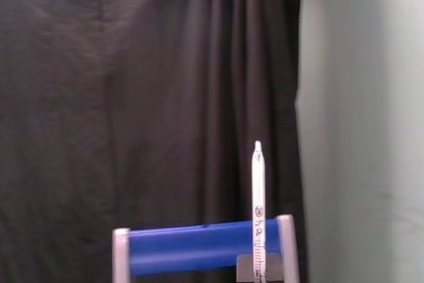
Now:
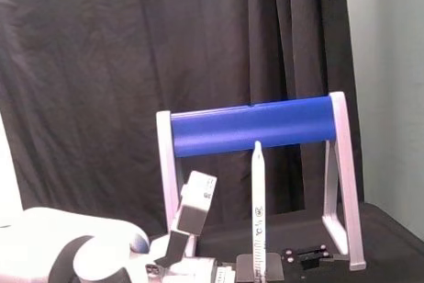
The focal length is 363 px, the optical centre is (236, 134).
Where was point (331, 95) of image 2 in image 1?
[278, 218]
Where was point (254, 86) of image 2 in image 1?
[210, 182]
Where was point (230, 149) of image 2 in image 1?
[184, 267]
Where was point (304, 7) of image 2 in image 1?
[259, 115]
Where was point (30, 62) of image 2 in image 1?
out of view
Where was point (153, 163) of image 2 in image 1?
[102, 244]
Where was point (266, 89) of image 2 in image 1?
[221, 181]
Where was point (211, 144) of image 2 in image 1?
[166, 263]
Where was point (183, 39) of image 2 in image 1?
[143, 125]
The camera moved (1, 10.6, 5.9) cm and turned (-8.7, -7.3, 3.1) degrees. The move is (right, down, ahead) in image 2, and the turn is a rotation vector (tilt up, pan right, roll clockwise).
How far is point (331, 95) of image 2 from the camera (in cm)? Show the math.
In image 1: (278, 218)
Lens distortion: small
Corrected for the turn = (278, 218) rotated by (8.7, 7.3, -3.1) degrees = (327, 159)
Disparity in y = 159 - 95 = 64 px
Pixels from centre = 159 - 134 = 25 px
Depth = (focal length * move down - pixels from centre * move ahead) / disparity = (363 * 10.6 - 25 * 5.9) / 64 = (3847.8 - 147.5) / 64 = 3700.3 / 64 = 57.8 cm
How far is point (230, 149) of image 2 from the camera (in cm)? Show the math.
In image 1: (184, 267)
Lens distortion: small
Corrected for the turn = (184, 267) rotated by (8.7, 7.3, -3.1) degrees = (237, 208)
Disparity in y = 208 - 149 = 59 px
Pixels from centre = 208 - 134 = 74 px
Depth = (focal length * move down - pixels from centre * move ahead) / disparity = (363 * 10.6 - 74 * 5.9) / 59 = (3847.8 - 436.6) / 59 = 3411.2 / 59 = 57.8 cm
